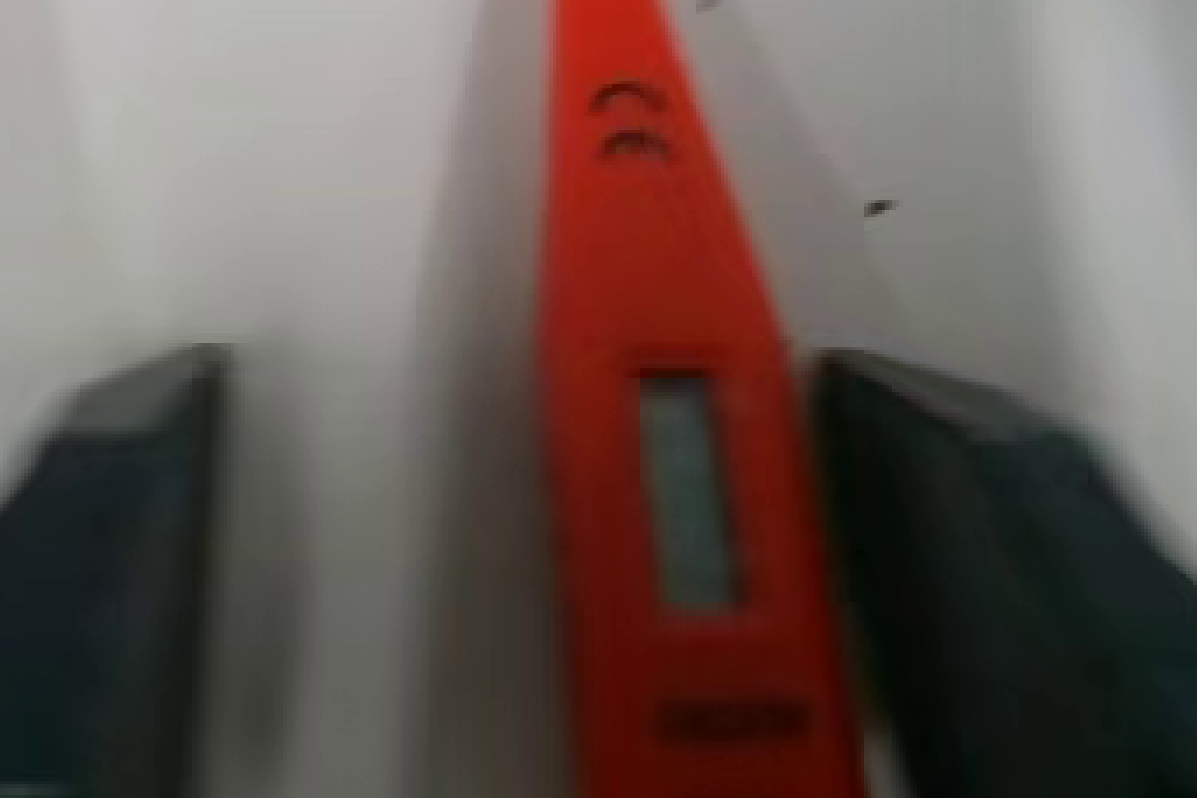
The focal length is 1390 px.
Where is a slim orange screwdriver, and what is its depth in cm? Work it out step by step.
Location: (670, 530)
Opposite edges: (548, 467), (800, 423)
Apparent size = √((800 − 548)² + (467 − 423)²) = 256 px
Real size ≈ 1.7 cm
Depth = focal length × real size / apparent size = 1390 × 1.7 / 256 = 9.2 cm
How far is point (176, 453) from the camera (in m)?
0.087
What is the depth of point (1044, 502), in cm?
7.6
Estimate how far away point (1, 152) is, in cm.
11.4
